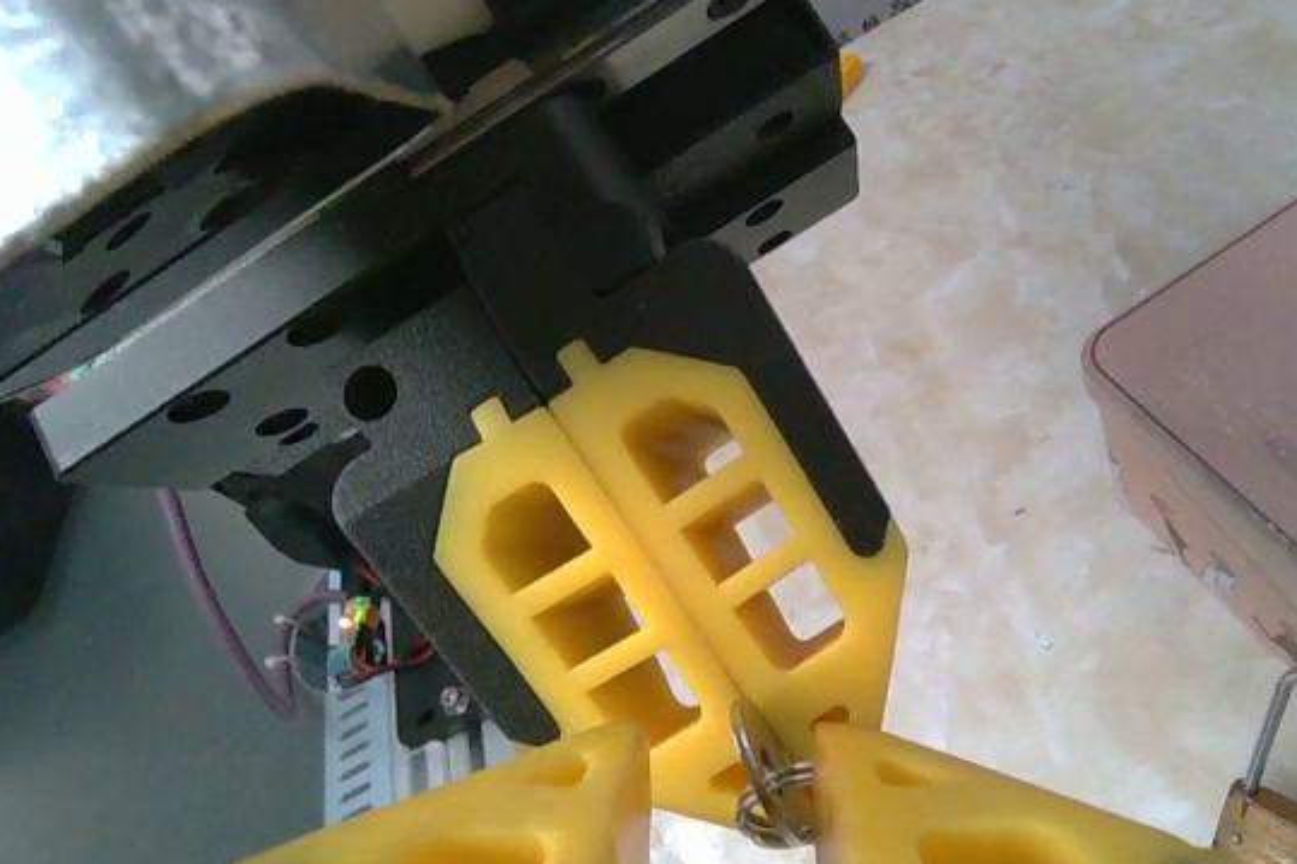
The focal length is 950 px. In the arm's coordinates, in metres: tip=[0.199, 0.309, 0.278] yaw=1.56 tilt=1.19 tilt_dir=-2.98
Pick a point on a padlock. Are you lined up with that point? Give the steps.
Padlock: pixel (1286, 838)
Spot straight below the gripper: (733, 772)
Error right in the image ≈ 0.071 m
Error up in the image ≈ 0.049 m, after correcting for the viewing angle (in raw pixels, the point is below the landing spot)
Image right, in the arm's axes = (cos(yaw), sin(yaw)) = (cos(1.56), sin(1.56)) = (0.011, 1.000)
Image up, in the arm's axes = (-sin(yaw), cos(yaw)) = (-1.000, 0.011)
Move = error right × image right + error up × image up = 0.071 × (0.011, 1.000) + 0.049 × (-1.000, 0.011) = (-0.048, 0.072) m
Target = tip + move = (0.199, 0.309) + (-0.048, 0.072) = (0.151, 0.381) m
Length of the move = √((-0.048)² + 0.072²) = 0.087 m
Lined up (within 0.02 m)? 0.087 ≥ 0.02, so no
